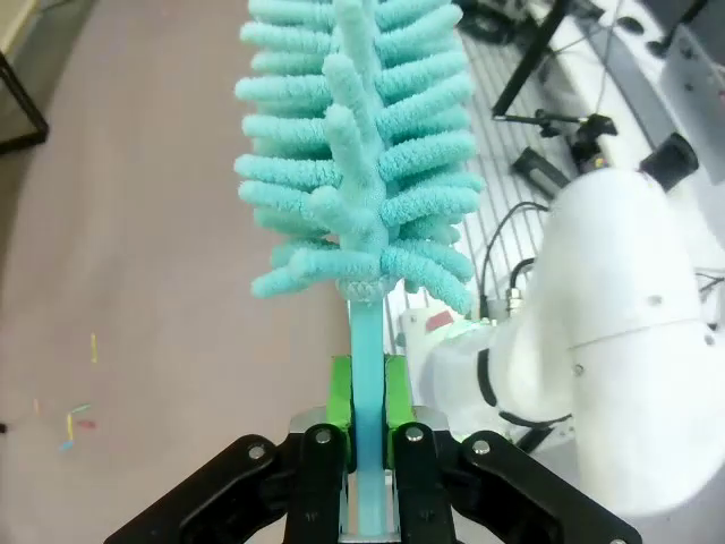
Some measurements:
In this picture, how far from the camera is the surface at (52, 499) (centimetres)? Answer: approximately 31.1 centimetres
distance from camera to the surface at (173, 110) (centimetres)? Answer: approximately 48.6 centimetres
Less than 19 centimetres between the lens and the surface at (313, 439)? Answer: yes
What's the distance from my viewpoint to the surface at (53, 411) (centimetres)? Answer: approximately 34.5 centimetres
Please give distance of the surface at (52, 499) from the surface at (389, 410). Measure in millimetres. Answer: approximately 444 millimetres
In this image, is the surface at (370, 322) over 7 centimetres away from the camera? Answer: yes
